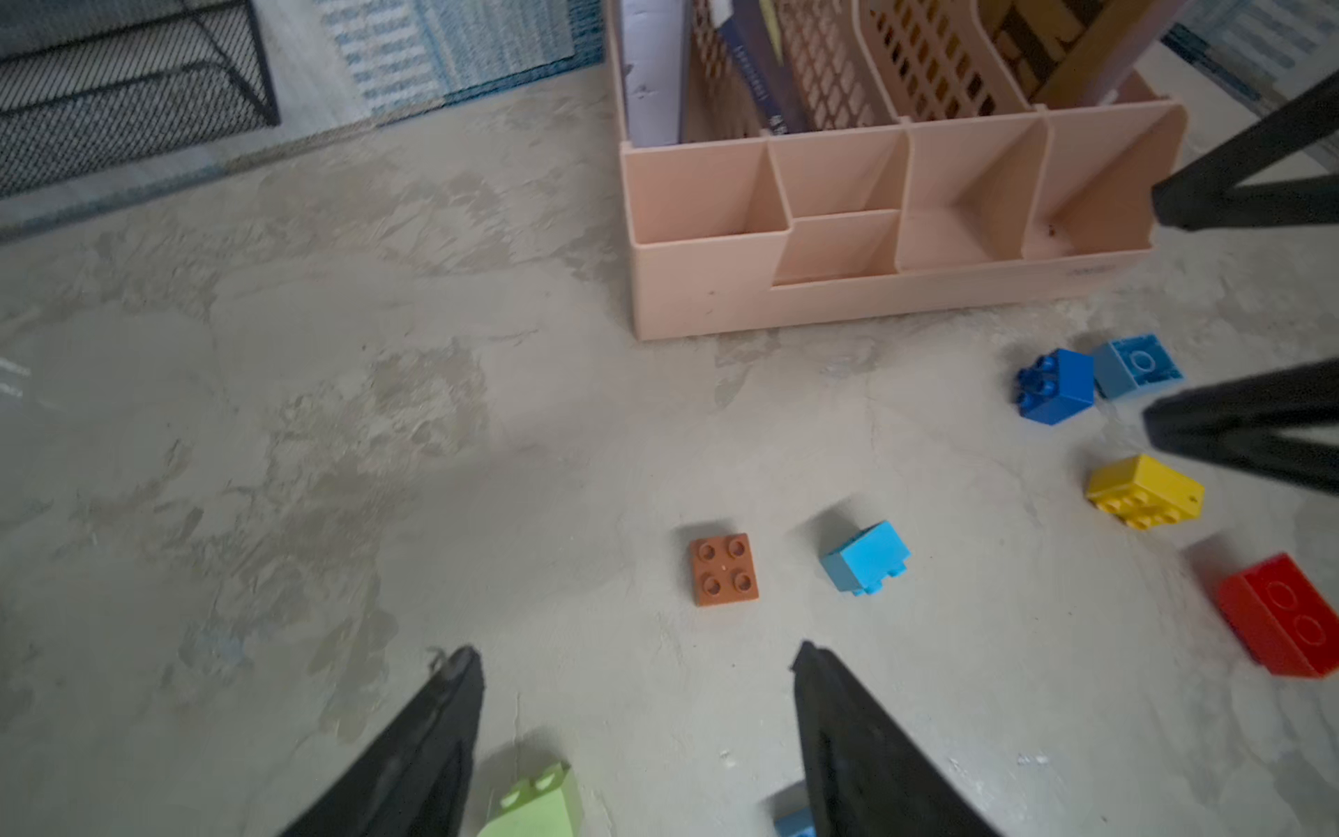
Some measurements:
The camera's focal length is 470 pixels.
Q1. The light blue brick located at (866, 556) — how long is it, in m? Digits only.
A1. 0.040

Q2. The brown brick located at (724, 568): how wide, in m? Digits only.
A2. 0.032

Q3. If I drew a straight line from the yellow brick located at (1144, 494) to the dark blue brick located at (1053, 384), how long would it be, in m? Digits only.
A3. 0.066

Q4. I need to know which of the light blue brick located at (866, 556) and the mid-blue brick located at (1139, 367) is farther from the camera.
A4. mid-blue brick

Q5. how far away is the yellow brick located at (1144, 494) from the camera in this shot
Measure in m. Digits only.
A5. 0.247

